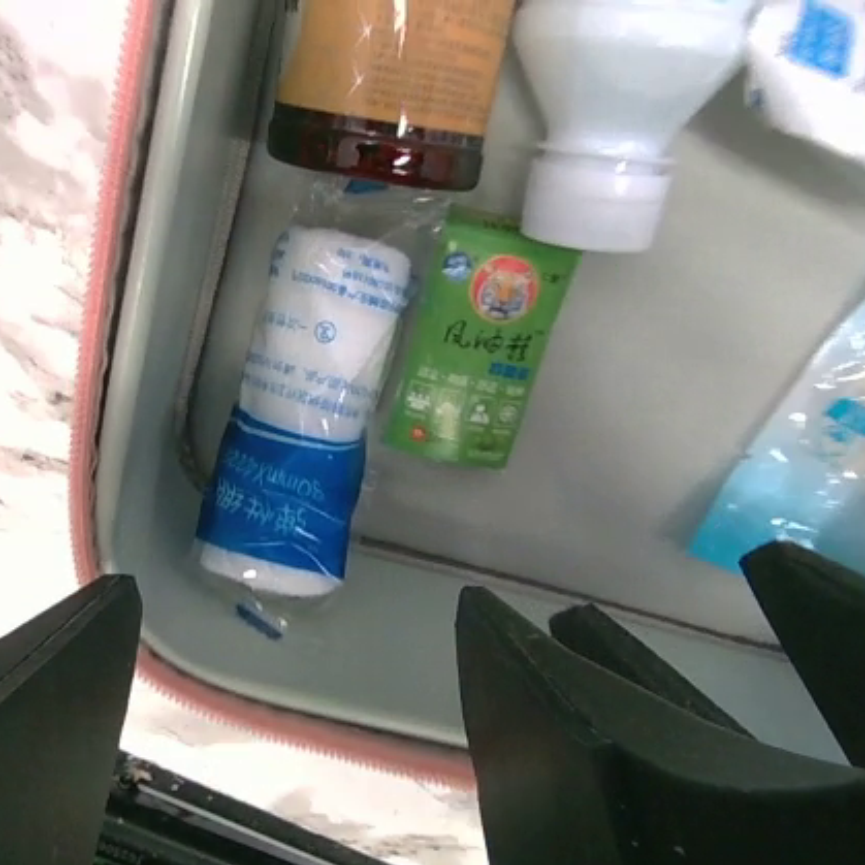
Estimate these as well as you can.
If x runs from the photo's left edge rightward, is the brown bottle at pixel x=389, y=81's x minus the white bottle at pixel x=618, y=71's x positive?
no

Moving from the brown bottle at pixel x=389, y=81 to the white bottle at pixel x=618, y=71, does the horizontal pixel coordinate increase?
yes

